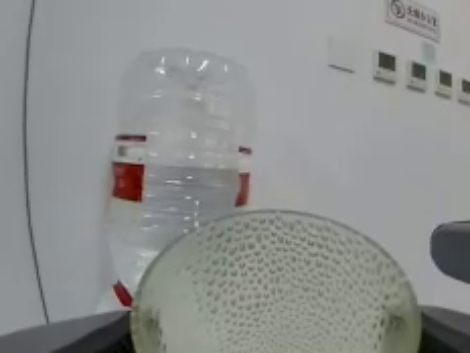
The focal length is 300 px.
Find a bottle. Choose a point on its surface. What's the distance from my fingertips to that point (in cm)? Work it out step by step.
Where the fingertips would meet: at (293, 296), depth ≈ 11.0 cm
Bottle: at (183, 145), depth ≈ 46.0 cm
Ahead = object depth - fingertip depth = 46.0 - 11.0 = 35.0 cm
Right of the fingertips ≈ -14.6 cm
Down from the fingertips ≈ -7.0 cm
Straight-line distance = √(ahead² + right² + down²) = √(35.0² + (-14.6)² + (-7.0)²) = 38.6 cm
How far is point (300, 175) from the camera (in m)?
0.791
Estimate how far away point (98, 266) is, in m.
0.610
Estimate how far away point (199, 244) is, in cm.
10.0
